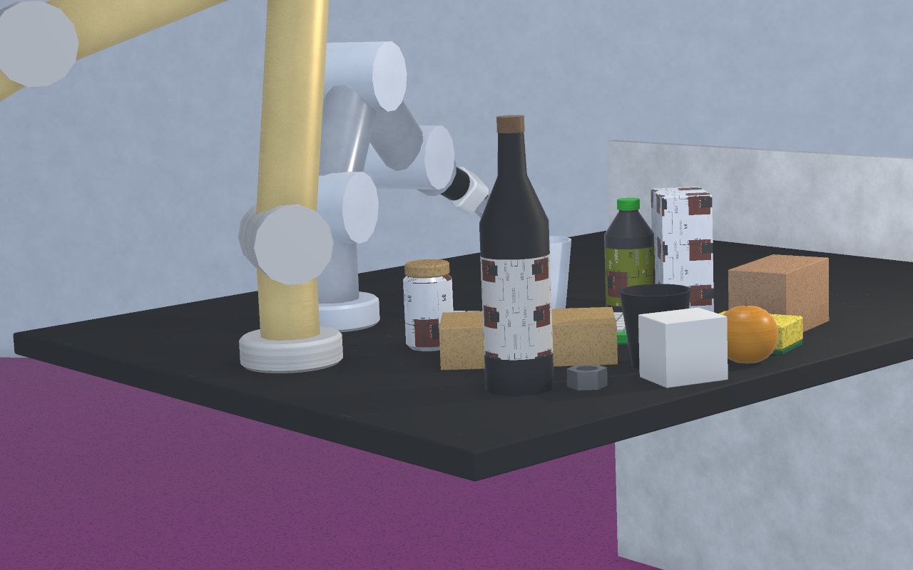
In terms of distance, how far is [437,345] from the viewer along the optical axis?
2.217 metres

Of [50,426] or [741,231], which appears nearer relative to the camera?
[741,231]

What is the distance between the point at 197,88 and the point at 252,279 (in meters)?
0.554

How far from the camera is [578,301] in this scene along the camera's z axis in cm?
251.2

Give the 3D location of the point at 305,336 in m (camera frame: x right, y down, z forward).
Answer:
(-0.179, 0.061, 2.153)

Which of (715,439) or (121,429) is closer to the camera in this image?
(715,439)

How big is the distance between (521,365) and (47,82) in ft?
1.982

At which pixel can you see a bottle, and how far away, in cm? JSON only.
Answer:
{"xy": [516, 275], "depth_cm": 194.7}

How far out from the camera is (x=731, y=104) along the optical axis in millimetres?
4693

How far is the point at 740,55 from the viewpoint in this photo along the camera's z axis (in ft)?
15.306

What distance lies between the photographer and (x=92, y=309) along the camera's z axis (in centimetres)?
523.4

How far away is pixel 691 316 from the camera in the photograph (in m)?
1.997

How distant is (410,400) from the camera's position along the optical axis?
6.466 feet

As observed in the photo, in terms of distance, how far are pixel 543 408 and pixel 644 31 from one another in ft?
9.652

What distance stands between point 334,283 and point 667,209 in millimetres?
445

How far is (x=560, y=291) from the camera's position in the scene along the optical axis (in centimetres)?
239.1

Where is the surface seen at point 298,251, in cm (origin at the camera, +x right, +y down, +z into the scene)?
(-18.5, -3.9, 211.7)

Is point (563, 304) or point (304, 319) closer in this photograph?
point (304, 319)
